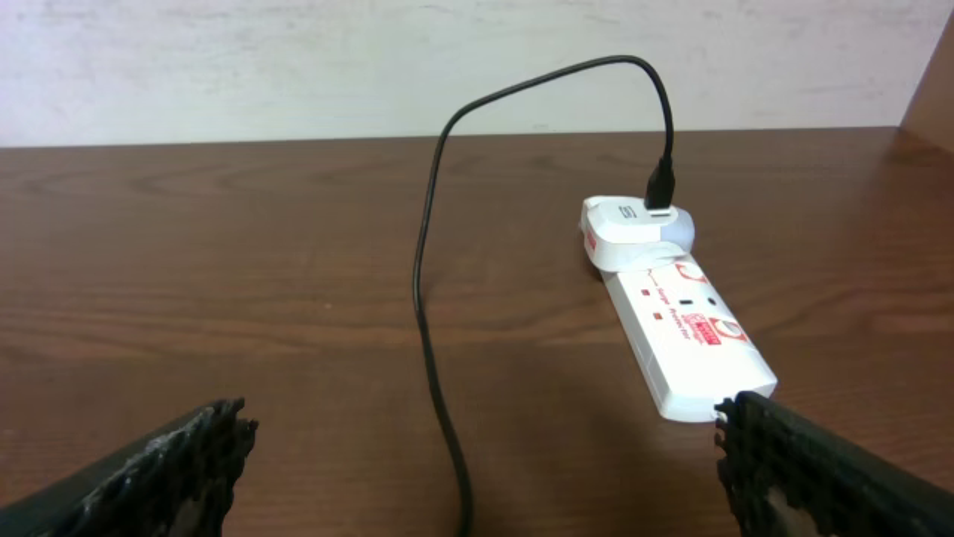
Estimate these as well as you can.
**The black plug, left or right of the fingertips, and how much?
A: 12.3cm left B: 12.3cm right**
B

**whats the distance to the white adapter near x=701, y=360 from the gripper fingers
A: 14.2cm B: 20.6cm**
B

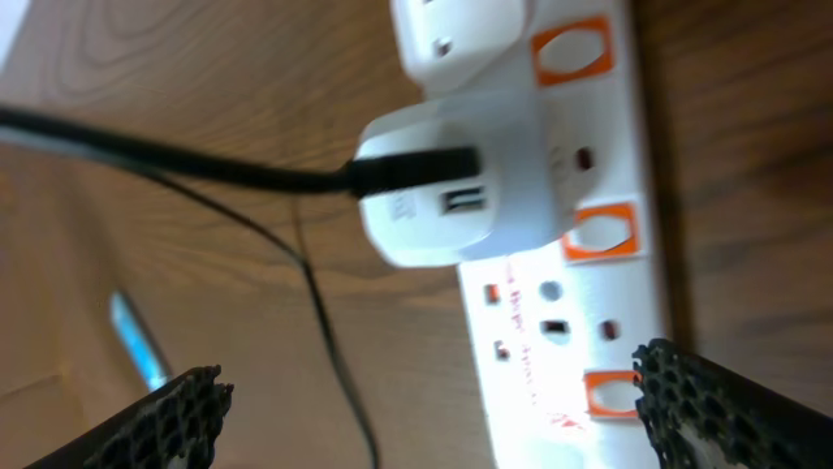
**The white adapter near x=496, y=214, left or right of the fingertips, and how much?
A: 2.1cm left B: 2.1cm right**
B

